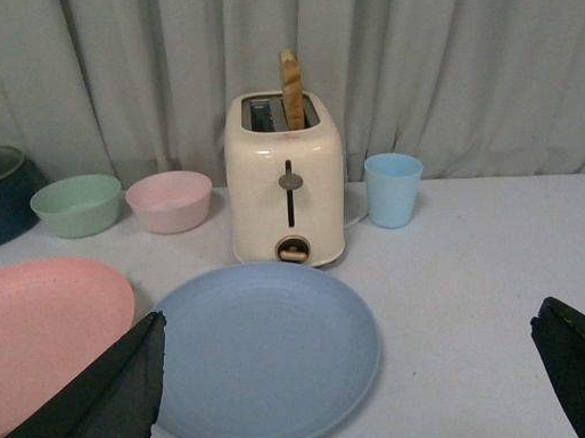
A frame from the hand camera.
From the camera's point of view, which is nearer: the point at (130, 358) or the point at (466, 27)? point at (130, 358)
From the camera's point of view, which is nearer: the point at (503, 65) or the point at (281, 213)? point at (281, 213)
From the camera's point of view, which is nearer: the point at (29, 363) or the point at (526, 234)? point at (29, 363)
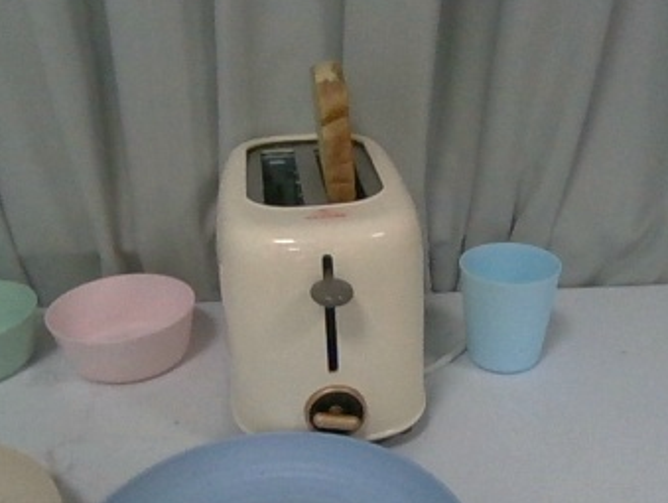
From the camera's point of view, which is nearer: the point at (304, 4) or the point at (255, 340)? point at (255, 340)
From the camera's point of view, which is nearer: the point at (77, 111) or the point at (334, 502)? point at (334, 502)
